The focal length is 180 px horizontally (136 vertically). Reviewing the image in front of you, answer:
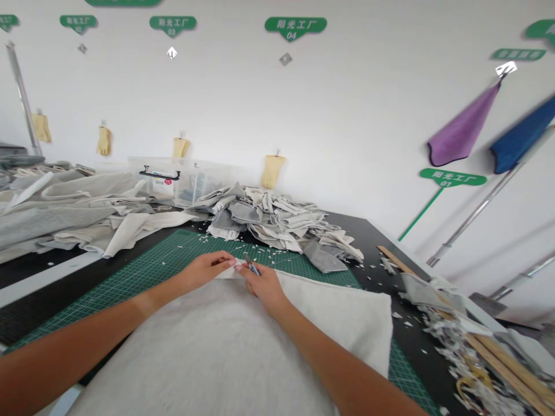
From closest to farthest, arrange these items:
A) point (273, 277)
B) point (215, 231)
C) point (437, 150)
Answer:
point (273, 277) < point (215, 231) < point (437, 150)

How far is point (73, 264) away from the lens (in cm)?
34.3

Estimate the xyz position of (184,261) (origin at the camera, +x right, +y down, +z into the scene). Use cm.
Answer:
(-25.9, 19.6, 45.8)

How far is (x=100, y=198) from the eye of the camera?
51.6cm

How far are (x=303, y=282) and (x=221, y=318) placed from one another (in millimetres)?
238

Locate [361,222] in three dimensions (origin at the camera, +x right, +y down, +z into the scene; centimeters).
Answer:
(53.5, 12.8, 128.1)

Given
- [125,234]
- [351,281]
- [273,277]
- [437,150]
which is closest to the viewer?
[273,277]

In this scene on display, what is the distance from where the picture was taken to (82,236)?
0.393 m

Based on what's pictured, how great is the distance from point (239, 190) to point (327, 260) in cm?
48.1

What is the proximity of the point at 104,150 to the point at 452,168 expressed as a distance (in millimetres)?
2684

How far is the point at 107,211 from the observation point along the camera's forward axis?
0.454 metres

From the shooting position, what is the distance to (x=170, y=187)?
2.518ft

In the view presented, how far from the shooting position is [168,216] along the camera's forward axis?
640mm

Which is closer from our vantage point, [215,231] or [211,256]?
[211,256]

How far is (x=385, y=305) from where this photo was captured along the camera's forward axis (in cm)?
50.1

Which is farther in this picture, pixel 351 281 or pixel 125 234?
pixel 351 281

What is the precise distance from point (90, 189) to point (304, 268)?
0.842 meters

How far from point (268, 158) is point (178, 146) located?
27.59 inches

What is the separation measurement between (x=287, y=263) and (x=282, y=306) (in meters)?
0.245

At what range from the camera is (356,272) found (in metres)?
0.634

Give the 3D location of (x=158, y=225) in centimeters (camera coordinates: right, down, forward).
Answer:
(-43.9, 8.3, 59.0)

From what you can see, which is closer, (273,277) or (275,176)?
(273,277)

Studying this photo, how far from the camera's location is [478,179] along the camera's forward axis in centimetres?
127.6
